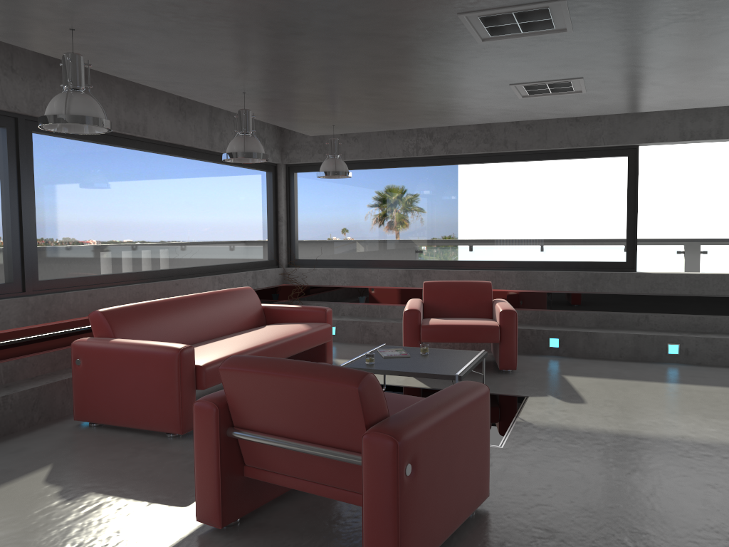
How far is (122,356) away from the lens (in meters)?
4.64

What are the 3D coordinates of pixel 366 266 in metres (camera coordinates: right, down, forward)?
(0.02, -0.09, 8.79)

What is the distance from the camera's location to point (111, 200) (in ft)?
20.4

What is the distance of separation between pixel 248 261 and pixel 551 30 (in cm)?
565

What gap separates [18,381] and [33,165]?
1.79 meters

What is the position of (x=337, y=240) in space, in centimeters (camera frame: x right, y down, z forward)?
(-38, -47, 900)

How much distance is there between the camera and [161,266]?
691 cm

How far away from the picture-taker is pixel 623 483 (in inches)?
145

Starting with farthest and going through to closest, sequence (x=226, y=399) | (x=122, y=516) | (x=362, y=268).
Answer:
(x=362, y=268), (x=122, y=516), (x=226, y=399)

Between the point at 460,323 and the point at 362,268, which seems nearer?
the point at 460,323

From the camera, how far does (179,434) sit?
15.1ft

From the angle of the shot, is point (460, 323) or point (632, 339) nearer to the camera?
point (460, 323)

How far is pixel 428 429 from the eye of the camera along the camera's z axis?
2.71 m

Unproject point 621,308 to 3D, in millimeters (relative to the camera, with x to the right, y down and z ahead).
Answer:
(3047, 410, 7496)

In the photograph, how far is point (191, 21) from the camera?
3479 mm

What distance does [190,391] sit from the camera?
456 cm

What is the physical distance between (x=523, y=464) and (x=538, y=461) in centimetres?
11

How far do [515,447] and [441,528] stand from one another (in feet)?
5.24

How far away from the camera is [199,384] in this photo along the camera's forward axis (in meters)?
4.63

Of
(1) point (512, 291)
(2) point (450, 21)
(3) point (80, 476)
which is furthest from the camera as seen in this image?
(1) point (512, 291)

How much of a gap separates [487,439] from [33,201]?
4.24 metres

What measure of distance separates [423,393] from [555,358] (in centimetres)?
224

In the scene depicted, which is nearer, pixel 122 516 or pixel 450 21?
pixel 122 516
